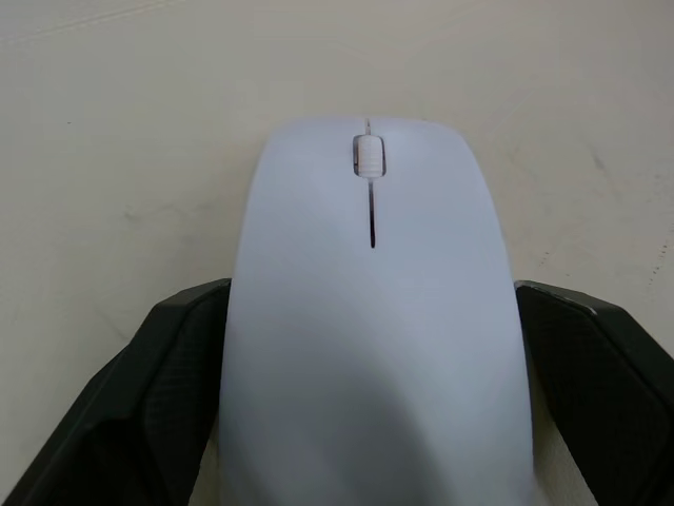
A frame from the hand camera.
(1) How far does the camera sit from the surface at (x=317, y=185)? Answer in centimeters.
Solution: 9 cm.
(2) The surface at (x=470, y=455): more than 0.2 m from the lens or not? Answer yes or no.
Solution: No.
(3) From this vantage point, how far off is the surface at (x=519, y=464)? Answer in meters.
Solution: 0.07 m.
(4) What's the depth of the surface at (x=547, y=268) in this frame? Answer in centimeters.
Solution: 11 cm.
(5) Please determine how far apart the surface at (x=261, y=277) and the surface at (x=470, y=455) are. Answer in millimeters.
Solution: 47 mm.
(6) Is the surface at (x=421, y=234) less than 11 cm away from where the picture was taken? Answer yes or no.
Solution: Yes.
